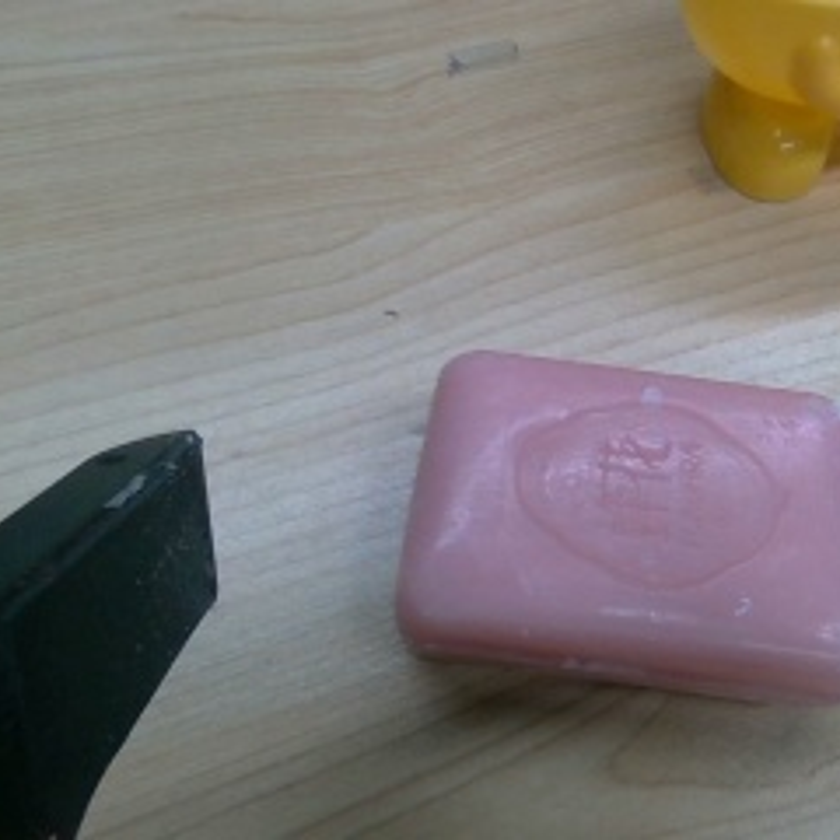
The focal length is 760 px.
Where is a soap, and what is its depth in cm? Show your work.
Position in the image: (638, 526)
Edges: (627, 680), (670, 375)
Span in the image = √((670 - 627)² + (680 - 375)²) = 308 px
Real span ≈ 5.1 cm
Distance = focal length × real span / span in the image = 760 × 5.1 / 308 = 12.6 cm
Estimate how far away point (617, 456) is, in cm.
12.5
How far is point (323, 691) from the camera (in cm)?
13.4
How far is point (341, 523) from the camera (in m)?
0.15
